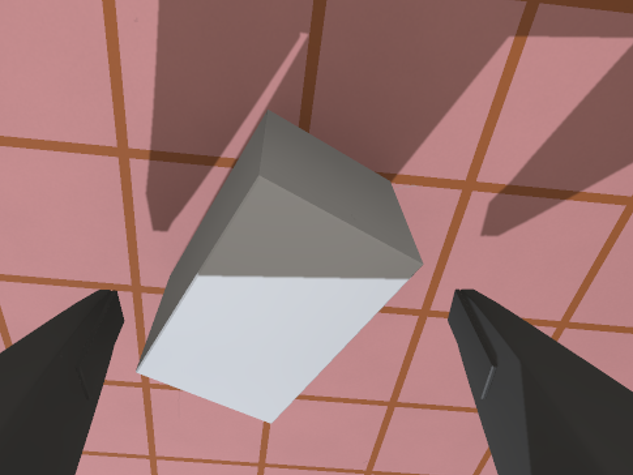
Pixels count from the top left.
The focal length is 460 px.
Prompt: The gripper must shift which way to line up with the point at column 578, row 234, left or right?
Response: Right

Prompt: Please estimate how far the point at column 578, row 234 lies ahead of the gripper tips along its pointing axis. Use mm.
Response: 15 mm

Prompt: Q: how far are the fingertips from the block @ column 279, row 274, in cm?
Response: 3.1 cm

